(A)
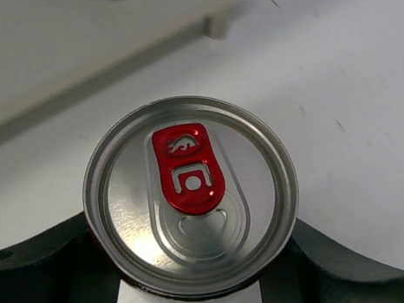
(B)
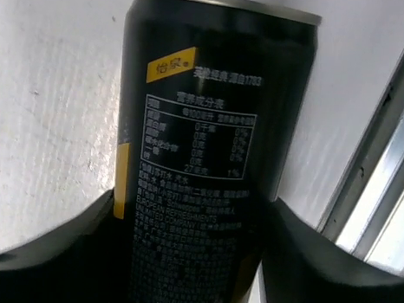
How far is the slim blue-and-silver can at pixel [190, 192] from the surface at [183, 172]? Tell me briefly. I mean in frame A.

0.6cm or so.

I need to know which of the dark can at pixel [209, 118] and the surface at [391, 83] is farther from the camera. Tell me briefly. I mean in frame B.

The surface at [391, 83] is deeper.

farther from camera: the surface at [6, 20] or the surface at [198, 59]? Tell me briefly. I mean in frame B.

The surface at [6, 20] is farther.

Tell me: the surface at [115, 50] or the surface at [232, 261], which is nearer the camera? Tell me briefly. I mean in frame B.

The surface at [232, 261], I think.

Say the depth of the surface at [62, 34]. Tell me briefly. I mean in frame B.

About 13.2cm from the camera.

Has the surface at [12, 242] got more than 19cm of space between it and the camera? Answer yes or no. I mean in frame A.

Yes

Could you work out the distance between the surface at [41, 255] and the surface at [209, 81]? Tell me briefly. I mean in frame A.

Close to 26.5cm.

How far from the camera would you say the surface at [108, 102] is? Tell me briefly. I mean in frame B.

It's 14.2cm away.

